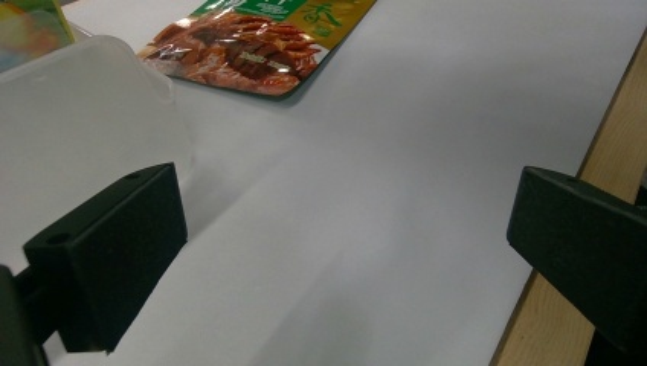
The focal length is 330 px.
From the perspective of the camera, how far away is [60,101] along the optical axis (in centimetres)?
12.2

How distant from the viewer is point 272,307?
0.15 meters

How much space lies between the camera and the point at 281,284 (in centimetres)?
15.5

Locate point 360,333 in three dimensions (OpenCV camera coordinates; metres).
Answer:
(0.016, 0.063, 0.139)

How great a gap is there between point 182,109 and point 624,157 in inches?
11.79

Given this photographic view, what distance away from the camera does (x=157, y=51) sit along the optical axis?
283 millimetres

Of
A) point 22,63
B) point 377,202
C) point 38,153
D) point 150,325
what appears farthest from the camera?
point 22,63

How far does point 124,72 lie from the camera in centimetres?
13.5

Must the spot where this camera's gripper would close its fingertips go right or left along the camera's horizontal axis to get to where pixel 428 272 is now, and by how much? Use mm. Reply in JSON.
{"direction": "right", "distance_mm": 39}

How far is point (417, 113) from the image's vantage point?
8.96 inches

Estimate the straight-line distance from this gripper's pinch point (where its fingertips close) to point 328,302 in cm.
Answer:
6.4

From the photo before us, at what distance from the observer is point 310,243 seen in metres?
0.17

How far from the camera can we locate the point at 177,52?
10.89 inches

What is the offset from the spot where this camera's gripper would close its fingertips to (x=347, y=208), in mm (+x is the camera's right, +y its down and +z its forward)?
(3, 12, 69)

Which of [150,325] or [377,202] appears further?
[377,202]

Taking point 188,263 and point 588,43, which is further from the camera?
point 588,43

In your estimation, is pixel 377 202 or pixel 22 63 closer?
pixel 377 202

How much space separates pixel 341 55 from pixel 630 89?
219mm

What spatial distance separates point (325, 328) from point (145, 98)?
0.13m

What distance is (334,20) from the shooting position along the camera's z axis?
0.992ft

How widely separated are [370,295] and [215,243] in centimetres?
8.2

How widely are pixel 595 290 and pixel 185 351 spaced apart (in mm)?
143

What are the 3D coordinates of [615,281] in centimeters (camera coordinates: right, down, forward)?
(5.7, 1.9, 6.5)

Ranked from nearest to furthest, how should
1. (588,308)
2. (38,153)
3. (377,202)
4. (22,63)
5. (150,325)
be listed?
(588,308), (38,153), (150,325), (377,202), (22,63)

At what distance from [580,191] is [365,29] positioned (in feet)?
0.89

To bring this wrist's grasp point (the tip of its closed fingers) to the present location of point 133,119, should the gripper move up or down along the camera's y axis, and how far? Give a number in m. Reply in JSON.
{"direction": "up", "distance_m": 0.031}

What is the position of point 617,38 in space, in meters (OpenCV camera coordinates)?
(0.240, -0.118, 0.269)
